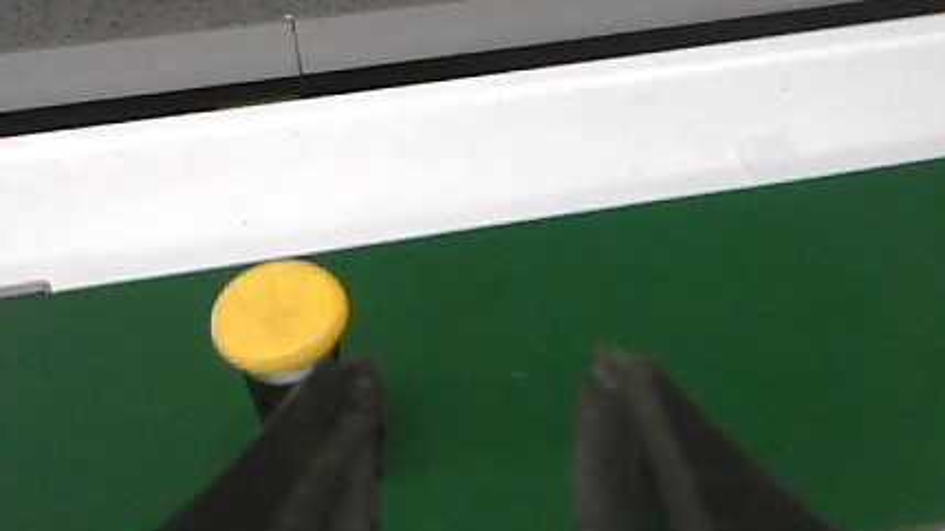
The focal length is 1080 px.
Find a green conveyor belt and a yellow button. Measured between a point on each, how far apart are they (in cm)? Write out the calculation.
Green conveyor belt: pixel (928, 340), depth ≈ 37.8 cm
Yellow button: pixel (283, 316), depth ≈ 29.9 cm
Gap across the image ≈ 21.2 cm
Depth gap = 37.8 - 29.9 = 7.9 cm
Straight-line distance = sqrt(gap across the image^2 + depth gap^2) = sqrt(21.2^2 + 7.9^2) = 22.6 cm
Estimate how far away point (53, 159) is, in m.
0.548
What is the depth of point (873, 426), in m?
0.356
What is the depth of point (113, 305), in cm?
39.9
